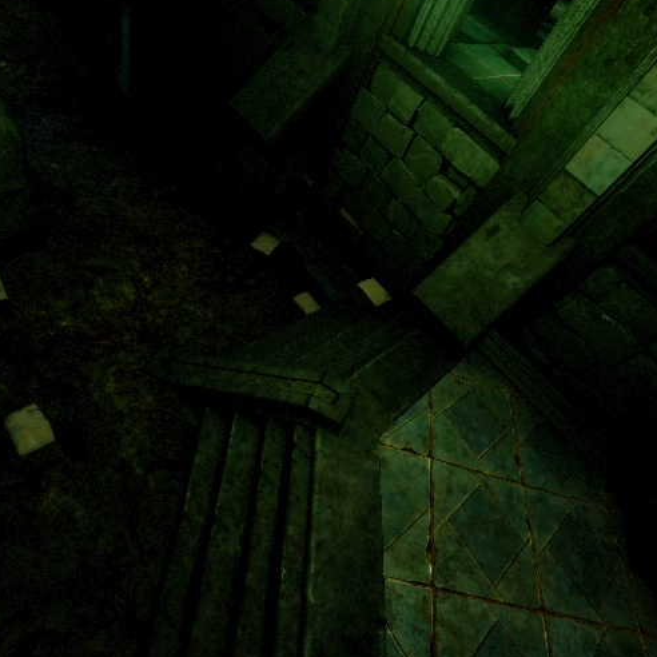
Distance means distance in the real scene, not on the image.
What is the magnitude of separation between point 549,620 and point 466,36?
802cm

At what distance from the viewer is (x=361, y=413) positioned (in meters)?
4.75

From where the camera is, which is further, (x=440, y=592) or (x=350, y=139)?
(x=350, y=139)

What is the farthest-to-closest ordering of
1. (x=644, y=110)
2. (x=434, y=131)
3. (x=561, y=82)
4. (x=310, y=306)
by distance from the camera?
(x=310, y=306)
(x=434, y=131)
(x=561, y=82)
(x=644, y=110)

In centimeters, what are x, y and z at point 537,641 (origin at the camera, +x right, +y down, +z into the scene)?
(194, 287, 404)

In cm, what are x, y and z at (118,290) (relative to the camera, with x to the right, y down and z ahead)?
(-284, -54, 594)

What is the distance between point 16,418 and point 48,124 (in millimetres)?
7363

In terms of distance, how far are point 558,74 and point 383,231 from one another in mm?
3102

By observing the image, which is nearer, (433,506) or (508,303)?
(433,506)

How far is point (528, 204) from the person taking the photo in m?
4.80

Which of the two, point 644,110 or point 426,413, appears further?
point 426,413

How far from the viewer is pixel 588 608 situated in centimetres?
438

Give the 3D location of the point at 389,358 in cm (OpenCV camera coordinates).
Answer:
(77, 36, 531)

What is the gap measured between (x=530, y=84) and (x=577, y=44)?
624mm

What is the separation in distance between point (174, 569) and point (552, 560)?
3774mm

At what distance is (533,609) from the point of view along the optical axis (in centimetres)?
419

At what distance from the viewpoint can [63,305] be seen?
5407 millimetres

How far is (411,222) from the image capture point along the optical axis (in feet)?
20.5

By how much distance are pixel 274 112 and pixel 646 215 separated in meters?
4.84

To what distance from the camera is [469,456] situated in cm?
493

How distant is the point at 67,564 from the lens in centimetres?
399

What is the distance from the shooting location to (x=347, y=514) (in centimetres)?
410

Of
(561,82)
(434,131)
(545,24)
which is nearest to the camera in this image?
(561,82)
